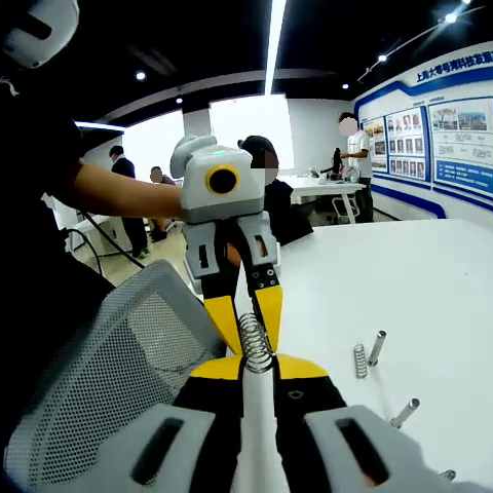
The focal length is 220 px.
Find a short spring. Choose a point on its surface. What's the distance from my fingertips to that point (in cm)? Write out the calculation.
Where the fingertips would meet: pixel (267, 352), depth ≈ 12.5 cm
Short spring: pixel (249, 331), depth ≈ 14.3 cm
Forward = object depth − fingertip depth = 14.3 − 12.5 = 1.8 cm
Right of the fingertips ≈ -1.2 cm
Down from the fingertips ≈ -0.9 cm
Straight-line distance = √(forward² + right² + down²) = √(1.8² + (-1.2)² + (-0.9)²) = 2.3 cm
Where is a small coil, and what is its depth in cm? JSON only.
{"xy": [357, 351], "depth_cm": 26.5}
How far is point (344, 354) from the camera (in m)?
0.274
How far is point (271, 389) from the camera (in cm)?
23.9
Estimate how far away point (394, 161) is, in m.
2.888
